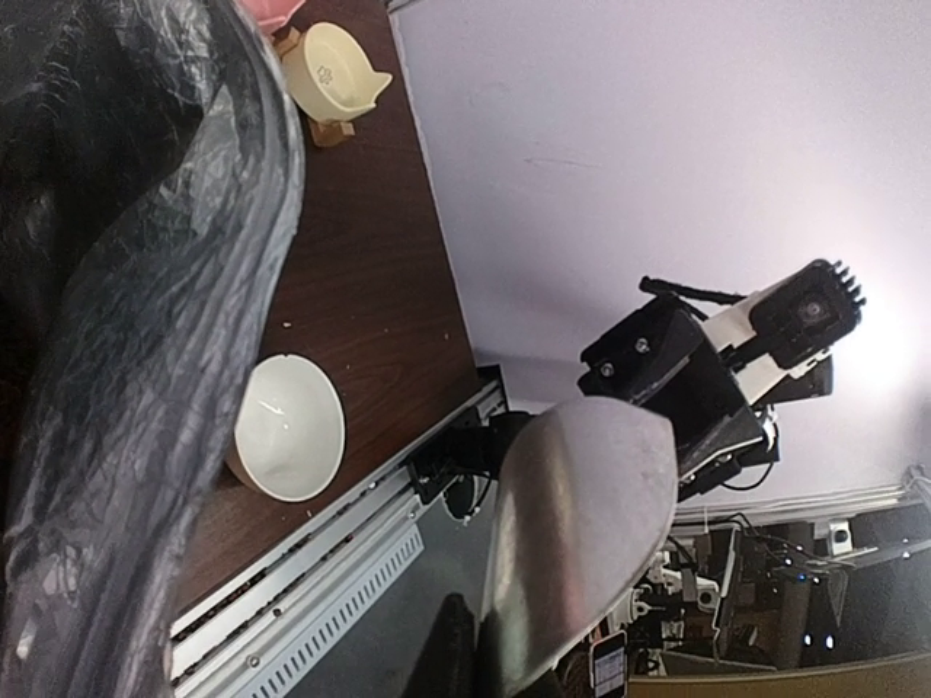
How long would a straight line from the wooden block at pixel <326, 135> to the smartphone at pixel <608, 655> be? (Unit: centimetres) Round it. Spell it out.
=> Eighty-seven centimetres.
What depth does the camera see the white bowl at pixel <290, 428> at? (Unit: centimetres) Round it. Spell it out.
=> Forty-one centimetres.
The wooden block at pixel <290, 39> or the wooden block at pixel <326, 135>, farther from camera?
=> The wooden block at pixel <326, 135>.
